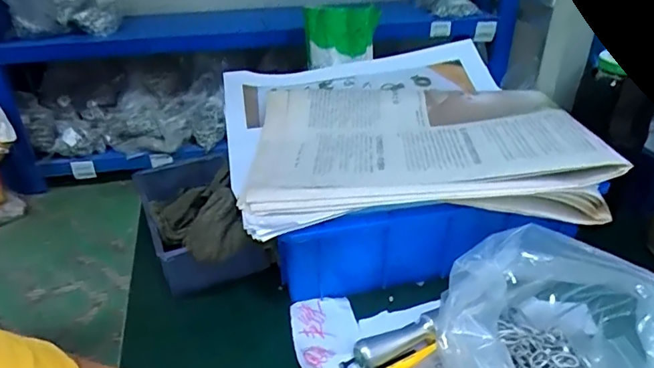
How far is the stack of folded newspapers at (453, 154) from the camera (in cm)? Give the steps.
Endpoints: (230, 182), (628, 161)
Physical size ≈ 37.1 cm
Size in the image = √((628 - 230)² + (182 - 161)²) = 399 px
Focal length ≈ 490 px
Distance from the camera = focal length × physical size / size in the image = 490 × 37.1 / 399 = 45.6 cm
